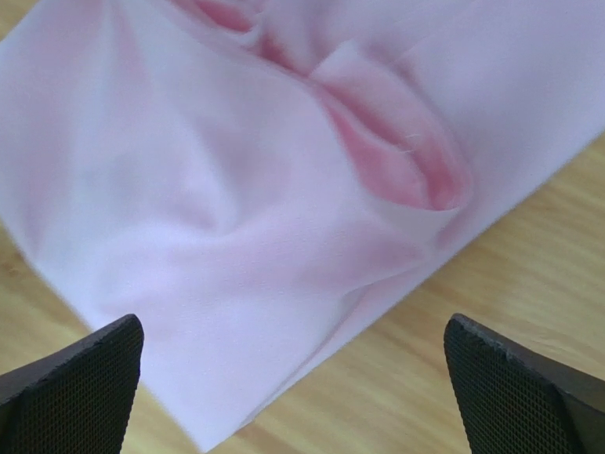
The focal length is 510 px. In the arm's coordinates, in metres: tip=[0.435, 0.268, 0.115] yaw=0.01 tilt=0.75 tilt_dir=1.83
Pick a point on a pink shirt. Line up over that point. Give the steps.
Pink shirt: pixel (204, 273)
Spot straight below the gripper: (338, 269)
Error right in the picture ≈ -0.067 m
Error up in the picture ≈ -0.005 m
Picture right, in the arm's axes = (cos(yaw), sin(yaw)) = (cos(0.01), sin(0.01)) = (1.000, 0.010)
Picture up, in the arm's axes = (-sin(yaw), cos(yaw)) = (-0.010, 1.000)
Move = error right * picture right + error up * picture up = -0.067 * (1.000, 0.010) + (-0.005) * (-0.010, 1.000) = (-0.067, -0.006) m
Goal = tip + move = (0.435, 0.268) + (-0.067, -0.006) = (0.368, 0.262) m
Length of the move = sqrt((-0.067)^2 + (-0.006)^2) = 0.067 m
Lined up to begin with (within 0.02 m)? 0.067 >= 0.02, so no
